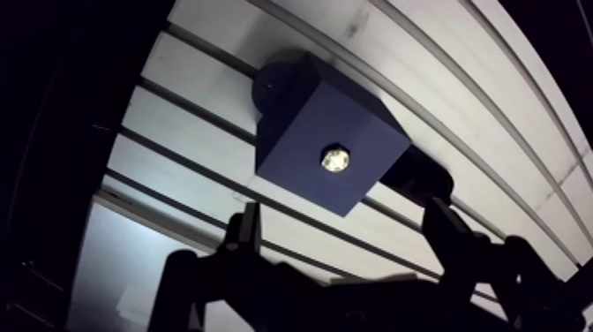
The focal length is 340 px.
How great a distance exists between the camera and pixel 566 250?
0.434 meters

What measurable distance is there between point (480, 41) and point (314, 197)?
0.194m

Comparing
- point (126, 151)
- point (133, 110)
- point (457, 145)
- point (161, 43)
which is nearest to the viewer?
point (161, 43)

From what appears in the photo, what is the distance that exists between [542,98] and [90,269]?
1.801ft

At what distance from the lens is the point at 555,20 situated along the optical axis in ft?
0.728

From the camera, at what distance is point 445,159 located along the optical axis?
303mm

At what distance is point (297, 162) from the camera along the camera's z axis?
0.213 meters

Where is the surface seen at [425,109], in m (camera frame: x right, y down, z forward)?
(0.124, -0.052, 0.275)

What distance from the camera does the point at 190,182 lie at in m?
0.304

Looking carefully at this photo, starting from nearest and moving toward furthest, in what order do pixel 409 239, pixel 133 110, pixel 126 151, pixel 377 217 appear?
pixel 133 110 → pixel 126 151 → pixel 377 217 → pixel 409 239

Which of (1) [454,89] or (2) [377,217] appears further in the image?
(2) [377,217]

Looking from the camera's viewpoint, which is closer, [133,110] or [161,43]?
[161,43]

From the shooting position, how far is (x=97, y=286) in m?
0.369

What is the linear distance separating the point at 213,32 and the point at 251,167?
12.2 centimetres

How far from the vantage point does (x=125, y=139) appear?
0.275 metres

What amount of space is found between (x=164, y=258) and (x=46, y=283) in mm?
2129

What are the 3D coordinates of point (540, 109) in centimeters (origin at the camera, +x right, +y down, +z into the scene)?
(26.8, -6.2, 27.5)

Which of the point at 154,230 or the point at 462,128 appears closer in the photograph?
the point at 462,128

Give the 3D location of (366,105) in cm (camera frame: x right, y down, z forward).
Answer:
(5.2, -4.0, 20.6)

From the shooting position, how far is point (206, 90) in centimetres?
25.6

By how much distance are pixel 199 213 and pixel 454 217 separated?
25.2 cm

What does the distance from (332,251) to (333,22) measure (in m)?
0.239

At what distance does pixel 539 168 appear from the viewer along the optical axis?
12.81 inches
